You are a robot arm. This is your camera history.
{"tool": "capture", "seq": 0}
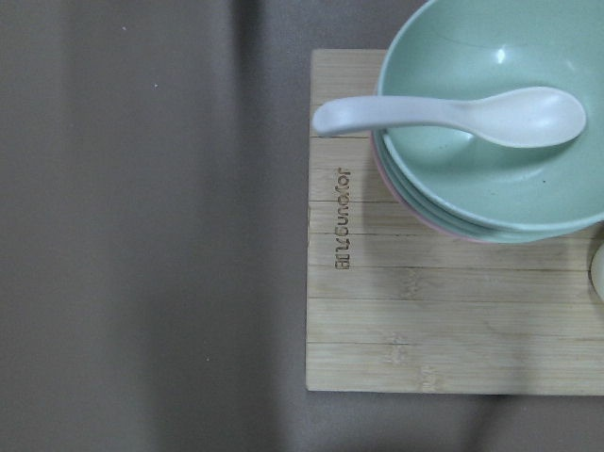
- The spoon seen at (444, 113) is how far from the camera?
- about 21.6 centimeters
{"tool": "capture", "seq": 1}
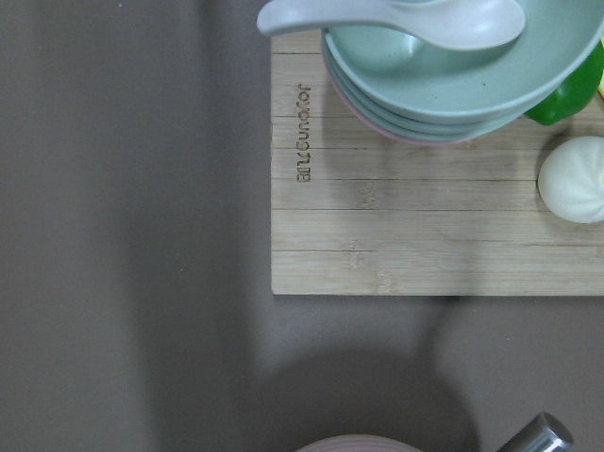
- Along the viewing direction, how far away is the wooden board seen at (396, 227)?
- about 32.7 centimeters
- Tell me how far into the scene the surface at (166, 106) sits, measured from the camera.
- about 33.2 centimeters
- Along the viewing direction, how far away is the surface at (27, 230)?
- about 34.1 centimeters
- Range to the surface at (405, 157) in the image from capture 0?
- about 23.7 centimeters
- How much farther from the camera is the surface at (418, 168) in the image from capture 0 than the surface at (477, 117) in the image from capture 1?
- 3.9 centimeters
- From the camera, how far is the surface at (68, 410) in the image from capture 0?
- about 31.7 centimeters
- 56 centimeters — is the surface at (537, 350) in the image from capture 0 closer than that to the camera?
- yes
